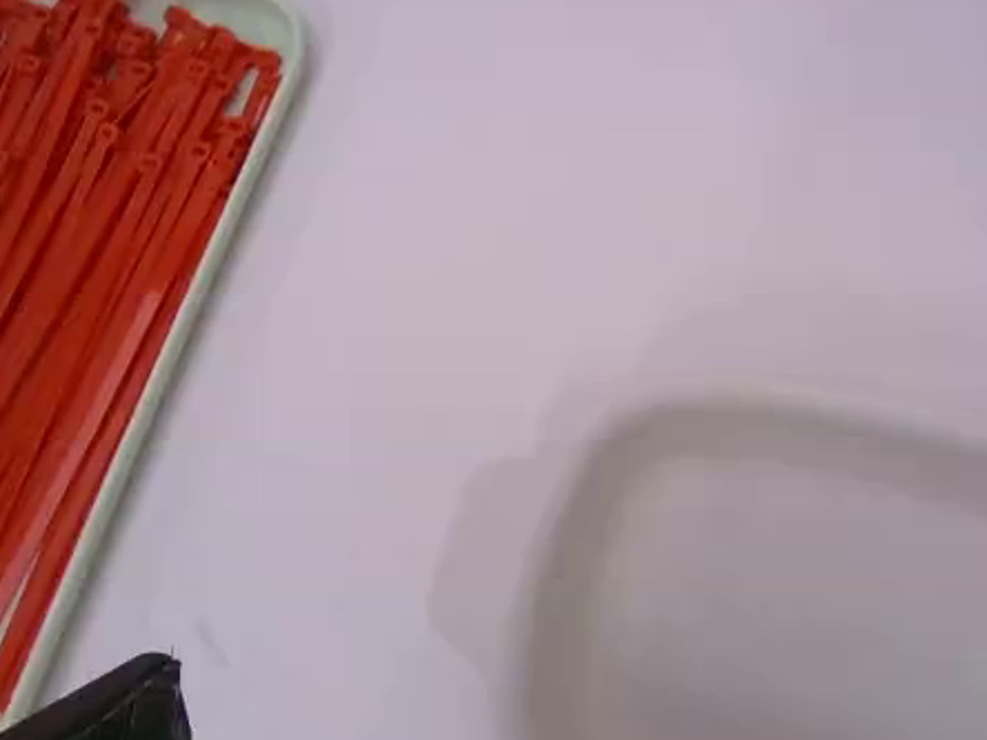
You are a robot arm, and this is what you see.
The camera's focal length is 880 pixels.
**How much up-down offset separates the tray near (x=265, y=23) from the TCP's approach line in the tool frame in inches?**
up: 1.9

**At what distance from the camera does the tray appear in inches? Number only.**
14.6

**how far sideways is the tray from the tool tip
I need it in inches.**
left: 5.7

